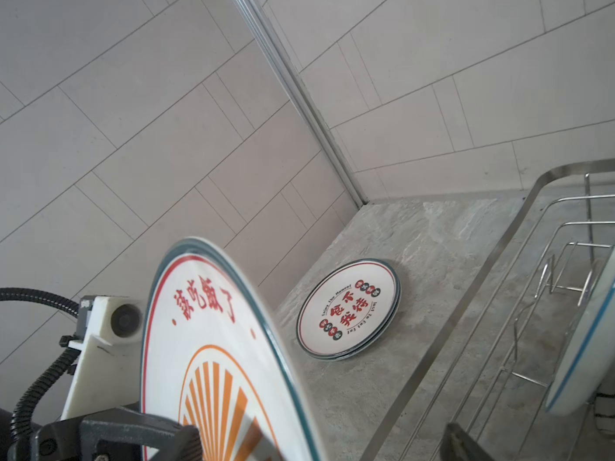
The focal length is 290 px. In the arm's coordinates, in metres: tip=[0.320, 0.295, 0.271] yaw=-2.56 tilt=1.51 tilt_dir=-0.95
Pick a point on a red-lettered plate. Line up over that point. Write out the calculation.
Red-lettered plate: pixel (347, 312)
Where the gripper would land: (309, 442)
Offset right in the picture ≈ -0.074 m (measured in the arm's xy plane; from this camera angle, the point appears right of the landing spot)
Offset up in the picture ≈ 0.351 m
Picture right, in the arm's axes = (cos(yaw), sin(yaw)) = (cos(-2.56), sin(-2.56)) = (-0.836, -0.549)
Picture up, in the arm's axes = (-sin(yaw), cos(yaw)) = (0.549, -0.836)
Move = offset right × picture right + offset up × picture up = -0.074 × (-0.836, -0.549) + 0.351 × (0.549, -0.836) = (0.255, -0.253) m
New position = tip + move = (0.320, 0.295) + (0.255, -0.253) = (0.575, 0.042) m
Distance to move = √(0.255² + (-0.253)²) = 0.359 m
Lined up before moving (within 0.02 m)? 0.359 ≥ 0.02, so no
